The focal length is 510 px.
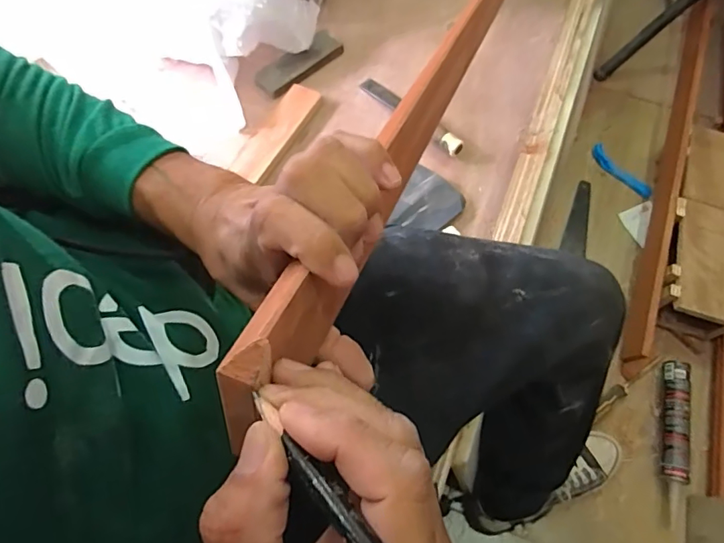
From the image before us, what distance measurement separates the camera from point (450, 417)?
0.481 meters

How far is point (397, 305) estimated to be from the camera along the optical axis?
477 mm

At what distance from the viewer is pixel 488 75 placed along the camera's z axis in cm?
77.4

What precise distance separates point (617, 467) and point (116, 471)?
826 mm

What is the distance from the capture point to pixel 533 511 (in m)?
0.759

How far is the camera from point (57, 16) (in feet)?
3.452

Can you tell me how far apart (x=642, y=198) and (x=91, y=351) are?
1106 mm

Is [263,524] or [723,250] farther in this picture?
[723,250]

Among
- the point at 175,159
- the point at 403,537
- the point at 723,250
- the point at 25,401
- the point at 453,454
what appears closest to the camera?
the point at 403,537

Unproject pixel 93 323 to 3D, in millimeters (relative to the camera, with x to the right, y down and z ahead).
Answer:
(-137, 27, 272)

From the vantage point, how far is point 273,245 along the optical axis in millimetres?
219

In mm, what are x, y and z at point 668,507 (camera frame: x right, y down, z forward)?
(504, 387, 791)

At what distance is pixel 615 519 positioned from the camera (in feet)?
2.690

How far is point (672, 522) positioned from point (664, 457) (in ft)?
0.326

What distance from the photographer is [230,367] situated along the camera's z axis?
191 millimetres

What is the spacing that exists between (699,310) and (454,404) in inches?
24.30

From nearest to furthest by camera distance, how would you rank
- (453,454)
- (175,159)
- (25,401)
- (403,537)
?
(403,537) → (25,401) → (175,159) → (453,454)

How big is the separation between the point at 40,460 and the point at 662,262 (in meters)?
0.955

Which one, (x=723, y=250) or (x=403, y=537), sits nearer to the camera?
(x=403, y=537)

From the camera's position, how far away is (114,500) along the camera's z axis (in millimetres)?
277

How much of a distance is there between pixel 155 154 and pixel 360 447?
263 millimetres

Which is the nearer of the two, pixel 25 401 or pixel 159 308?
pixel 25 401

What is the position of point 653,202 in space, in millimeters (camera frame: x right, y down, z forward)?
(624, -147, 1033)
